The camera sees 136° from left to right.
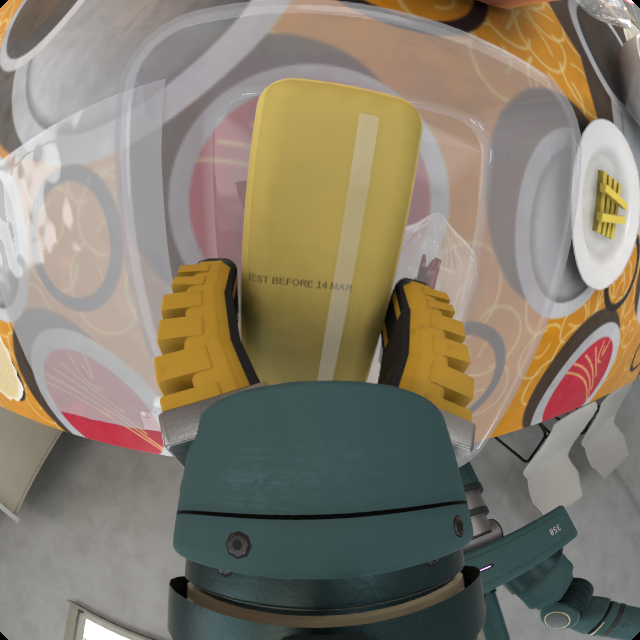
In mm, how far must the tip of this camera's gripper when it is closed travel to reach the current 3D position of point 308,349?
19

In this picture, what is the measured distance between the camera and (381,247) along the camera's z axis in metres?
0.097

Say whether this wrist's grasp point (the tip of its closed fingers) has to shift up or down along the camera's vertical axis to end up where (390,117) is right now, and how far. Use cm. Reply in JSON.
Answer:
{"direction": "up", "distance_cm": 6.5}

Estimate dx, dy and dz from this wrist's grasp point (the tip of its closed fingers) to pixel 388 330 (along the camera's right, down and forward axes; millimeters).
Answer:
(33, 11, 1)

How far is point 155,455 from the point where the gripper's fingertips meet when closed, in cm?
185.7

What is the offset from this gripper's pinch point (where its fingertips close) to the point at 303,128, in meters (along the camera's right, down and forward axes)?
(-0.003, -0.059, -0.043)

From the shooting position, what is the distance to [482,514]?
440mm

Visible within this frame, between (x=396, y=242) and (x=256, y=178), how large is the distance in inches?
2.26

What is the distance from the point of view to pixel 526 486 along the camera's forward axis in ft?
3.715

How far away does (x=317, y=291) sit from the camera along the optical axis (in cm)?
10.3

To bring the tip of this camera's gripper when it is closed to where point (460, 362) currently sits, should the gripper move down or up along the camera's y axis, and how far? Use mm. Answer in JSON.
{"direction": "down", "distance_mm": 20}

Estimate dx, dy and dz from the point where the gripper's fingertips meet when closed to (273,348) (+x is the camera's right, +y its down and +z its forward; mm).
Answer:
(-18, 18, -4)

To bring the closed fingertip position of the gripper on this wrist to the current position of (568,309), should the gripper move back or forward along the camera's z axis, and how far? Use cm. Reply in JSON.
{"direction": "forward", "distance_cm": 8.0}

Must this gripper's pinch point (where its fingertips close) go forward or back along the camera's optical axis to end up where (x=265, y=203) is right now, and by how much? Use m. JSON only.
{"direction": "back", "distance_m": 0.031}

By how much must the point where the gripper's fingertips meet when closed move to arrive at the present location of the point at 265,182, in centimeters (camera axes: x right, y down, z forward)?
(-1.7, -4.2, -3.5)

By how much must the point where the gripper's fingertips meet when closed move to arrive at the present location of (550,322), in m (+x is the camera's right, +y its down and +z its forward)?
(0.237, 0.009, 0.085)

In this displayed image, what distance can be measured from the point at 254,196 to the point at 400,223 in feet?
0.180

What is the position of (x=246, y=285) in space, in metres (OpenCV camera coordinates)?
(-0.029, -0.014, 0.104)

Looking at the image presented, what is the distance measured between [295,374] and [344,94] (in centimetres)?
11.7

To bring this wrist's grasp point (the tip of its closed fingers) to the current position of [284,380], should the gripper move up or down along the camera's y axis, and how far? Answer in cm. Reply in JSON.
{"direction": "down", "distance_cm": 3.4}
